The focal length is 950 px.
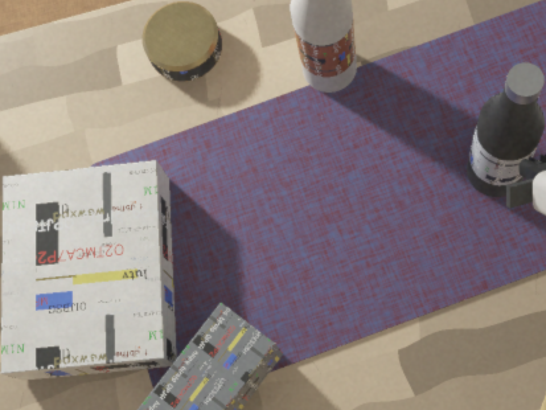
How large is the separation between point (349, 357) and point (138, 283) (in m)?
0.224

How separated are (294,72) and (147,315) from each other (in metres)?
0.319

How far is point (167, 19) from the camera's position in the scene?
1.053 m

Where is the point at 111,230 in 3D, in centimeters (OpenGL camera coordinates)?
(-16.2, -2.6, -96.1)

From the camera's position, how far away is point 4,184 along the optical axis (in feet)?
3.246

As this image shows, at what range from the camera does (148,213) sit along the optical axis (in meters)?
0.962

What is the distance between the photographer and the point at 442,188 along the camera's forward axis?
0.995 m

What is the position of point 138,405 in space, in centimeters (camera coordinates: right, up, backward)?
(-13.7, -20.3, -97.0)

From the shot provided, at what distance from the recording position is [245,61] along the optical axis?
1067 mm

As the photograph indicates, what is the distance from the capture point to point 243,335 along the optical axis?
2.962 feet

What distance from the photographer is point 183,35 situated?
104.6 centimetres

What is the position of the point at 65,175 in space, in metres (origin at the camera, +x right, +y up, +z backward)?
(-0.213, 0.031, -0.985)

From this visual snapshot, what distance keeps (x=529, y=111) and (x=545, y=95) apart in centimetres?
22.1

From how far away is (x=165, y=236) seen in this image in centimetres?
98.5

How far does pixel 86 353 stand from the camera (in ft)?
3.045
